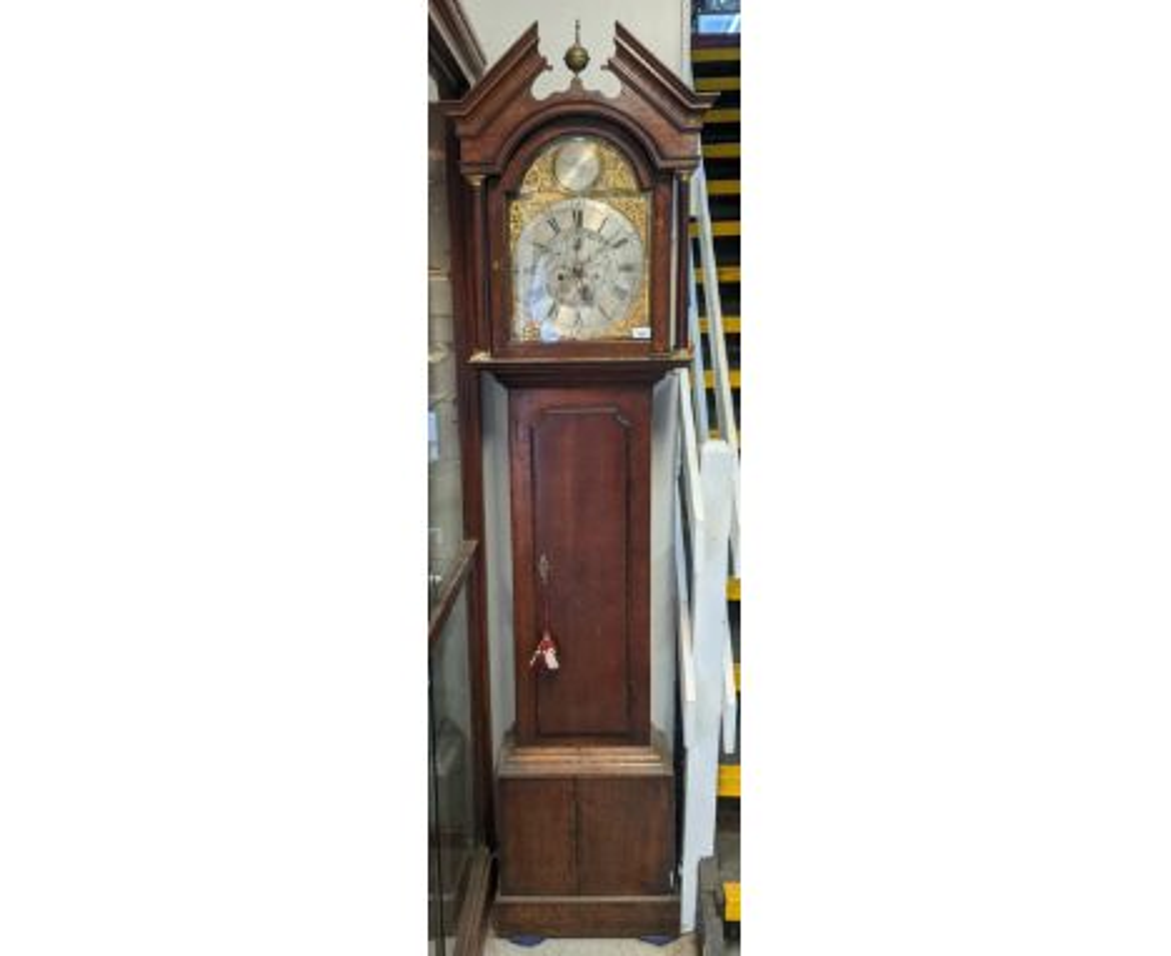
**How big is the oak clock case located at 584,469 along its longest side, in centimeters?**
Approximately 208.4 centimeters.

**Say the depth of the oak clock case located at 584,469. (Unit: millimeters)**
Around 3476 millimeters.

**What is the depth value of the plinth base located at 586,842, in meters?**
That's 3.585 meters.

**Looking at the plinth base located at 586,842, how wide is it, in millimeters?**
Roughly 459 millimeters.

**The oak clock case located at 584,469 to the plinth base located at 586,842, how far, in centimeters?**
Estimated: 91.3 centimeters.

